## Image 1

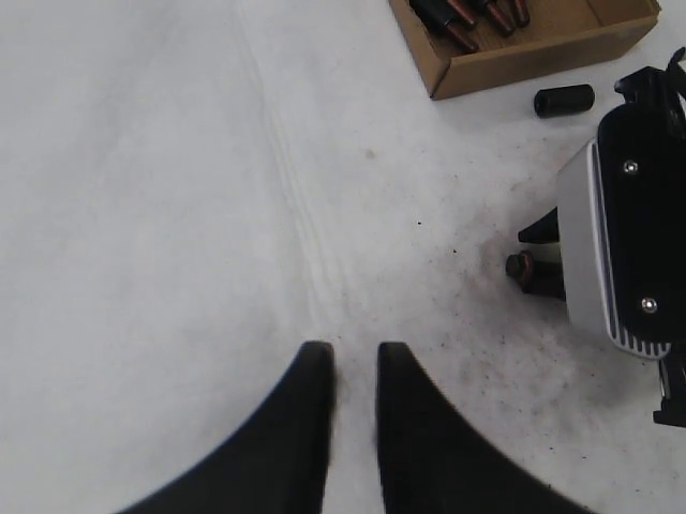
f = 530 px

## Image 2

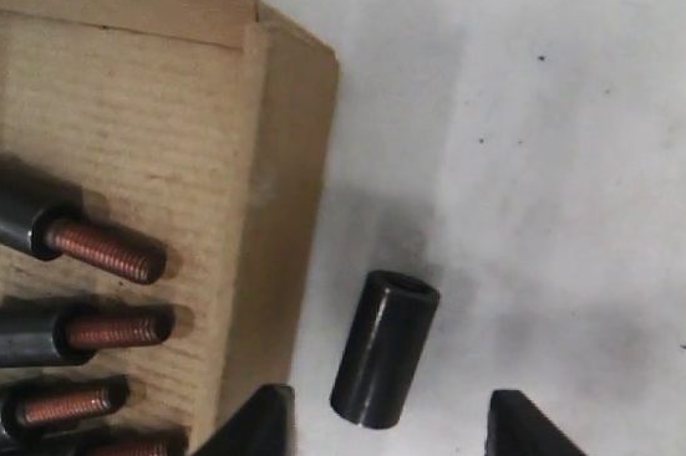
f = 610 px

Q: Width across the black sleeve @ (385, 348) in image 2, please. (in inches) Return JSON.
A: {"estimate_in": 0.7}
